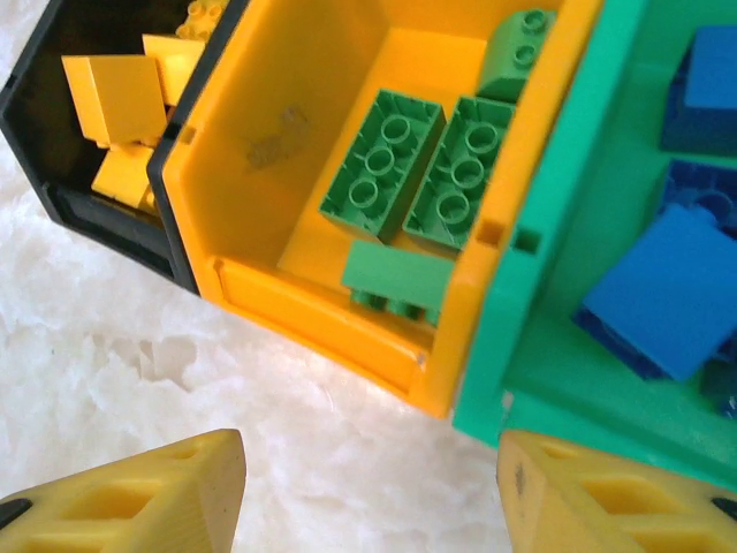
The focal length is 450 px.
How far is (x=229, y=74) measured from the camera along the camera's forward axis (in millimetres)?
164

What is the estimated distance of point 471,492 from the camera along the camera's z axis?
180mm

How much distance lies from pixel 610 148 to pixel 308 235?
14.1 centimetres

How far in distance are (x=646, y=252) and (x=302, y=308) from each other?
4.52 inches

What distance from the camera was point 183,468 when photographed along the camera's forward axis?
0.073 metres

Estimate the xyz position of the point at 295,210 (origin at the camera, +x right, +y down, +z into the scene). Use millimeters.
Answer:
(-36, -35, 224)

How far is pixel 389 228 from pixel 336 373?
0.233ft

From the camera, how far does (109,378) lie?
0.831ft

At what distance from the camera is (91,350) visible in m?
0.263

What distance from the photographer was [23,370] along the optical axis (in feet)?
0.909

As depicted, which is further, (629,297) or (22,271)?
(22,271)

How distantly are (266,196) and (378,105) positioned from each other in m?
0.065

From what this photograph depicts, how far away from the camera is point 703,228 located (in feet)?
0.399

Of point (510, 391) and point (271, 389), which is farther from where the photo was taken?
point (271, 389)

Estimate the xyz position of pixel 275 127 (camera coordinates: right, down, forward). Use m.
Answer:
(-0.039, -0.065, 0.191)

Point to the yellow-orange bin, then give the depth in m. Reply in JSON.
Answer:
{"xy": [288, 196], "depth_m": 0.215}

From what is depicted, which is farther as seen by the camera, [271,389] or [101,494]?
[271,389]

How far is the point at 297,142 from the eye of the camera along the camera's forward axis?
207 millimetres
